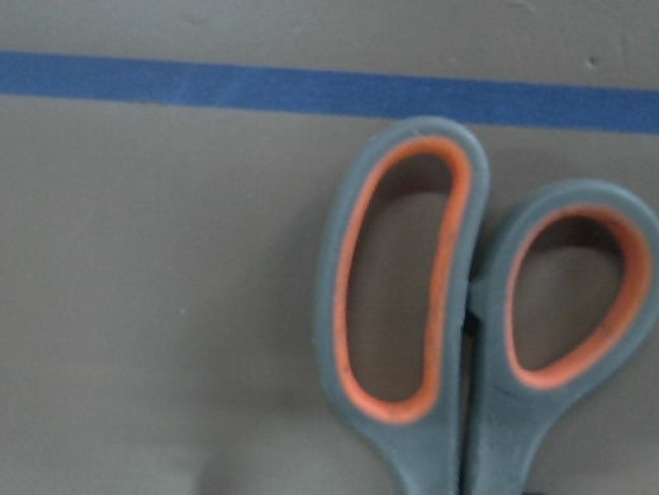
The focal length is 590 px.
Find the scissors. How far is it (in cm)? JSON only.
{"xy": [439, 449], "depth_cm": 14.0}
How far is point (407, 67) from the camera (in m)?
0.14
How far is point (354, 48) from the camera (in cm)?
13.8
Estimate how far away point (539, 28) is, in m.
0.14
